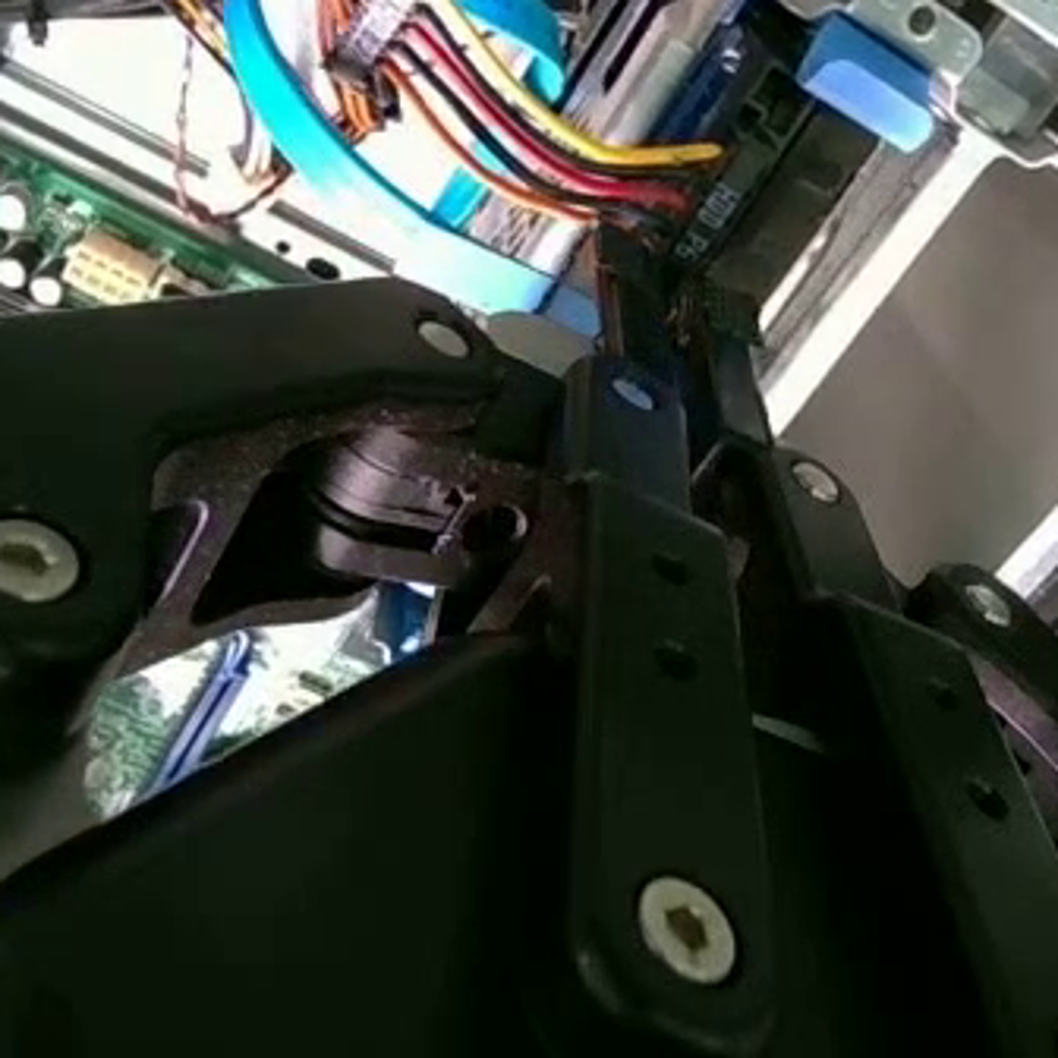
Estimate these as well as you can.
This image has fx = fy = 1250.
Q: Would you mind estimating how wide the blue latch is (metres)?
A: 0.010 meters.
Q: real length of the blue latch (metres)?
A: 0.018 meters.
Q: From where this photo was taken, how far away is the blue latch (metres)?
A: 0.149 meters.
